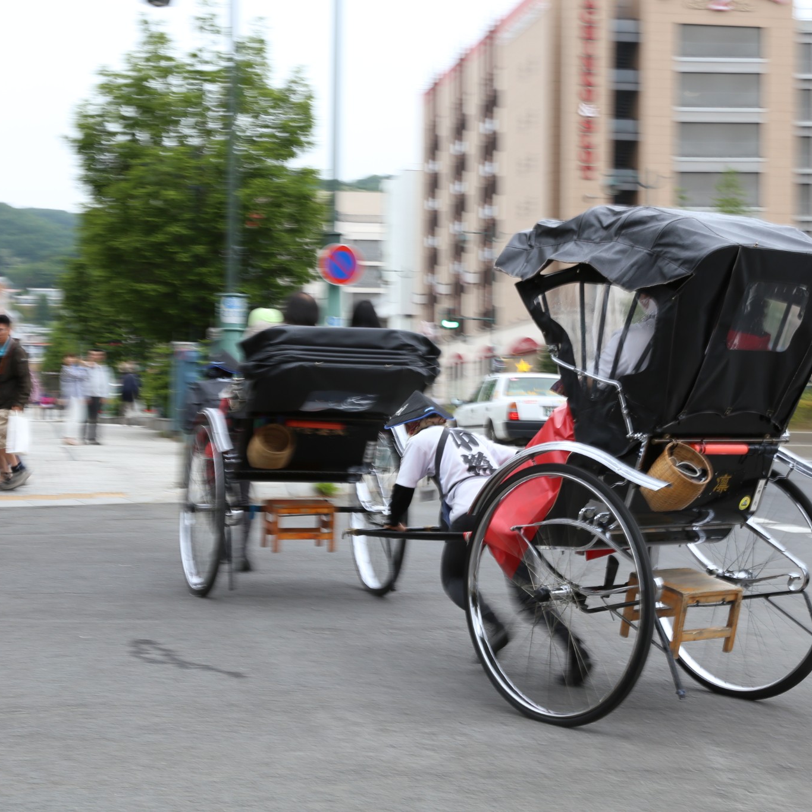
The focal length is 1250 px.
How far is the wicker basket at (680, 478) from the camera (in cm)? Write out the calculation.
Endpoints: (695, 450), (653, 510)
Real size ~ 28.2 cm
Size in the image = sqrt((695 - 653)**2 + (510 - 450)**2) = 73 px
Distance from the camera = focal length * real size / size in the image = 1250 * 28.2 / 73 = 482.9 cm
